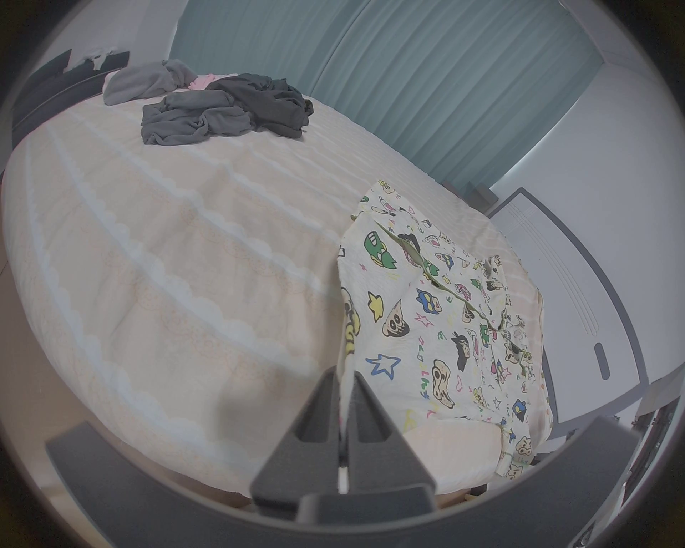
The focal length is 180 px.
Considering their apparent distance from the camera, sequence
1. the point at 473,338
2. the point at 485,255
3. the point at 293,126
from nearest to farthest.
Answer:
the point at 473,338
the point at 293,126
the point at 485,255

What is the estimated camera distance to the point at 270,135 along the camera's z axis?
12.20 inches

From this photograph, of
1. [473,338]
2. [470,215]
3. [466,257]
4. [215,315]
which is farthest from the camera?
[470,215]

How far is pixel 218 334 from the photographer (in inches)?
4.32

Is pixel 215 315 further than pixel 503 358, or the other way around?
pixel 503 358

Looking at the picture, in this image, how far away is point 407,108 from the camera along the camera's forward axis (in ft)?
3.430

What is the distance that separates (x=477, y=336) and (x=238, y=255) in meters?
0.355

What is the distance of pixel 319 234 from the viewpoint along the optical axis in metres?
0.218

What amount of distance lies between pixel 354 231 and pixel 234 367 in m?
0.147

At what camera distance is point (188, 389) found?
0.081m

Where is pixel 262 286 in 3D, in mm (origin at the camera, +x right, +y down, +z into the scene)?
(-66, 10, 147)

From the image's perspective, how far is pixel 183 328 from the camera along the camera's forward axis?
9.8cm

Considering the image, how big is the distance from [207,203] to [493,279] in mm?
670

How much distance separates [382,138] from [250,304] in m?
1.626

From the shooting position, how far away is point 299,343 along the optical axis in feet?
0.446

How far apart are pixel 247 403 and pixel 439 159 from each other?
1825mm

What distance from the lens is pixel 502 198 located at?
1123 millimetres

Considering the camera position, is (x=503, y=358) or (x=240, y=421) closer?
(x=240, y=421)

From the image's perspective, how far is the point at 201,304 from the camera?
113 millimetres

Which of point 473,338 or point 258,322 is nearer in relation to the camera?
point 258,322

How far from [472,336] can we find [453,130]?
5.374 feet

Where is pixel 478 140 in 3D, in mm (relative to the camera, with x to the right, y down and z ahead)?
(1112, -1092, 1085)

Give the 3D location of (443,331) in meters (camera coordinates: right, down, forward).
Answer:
(0.128, 0.073, 0.210)
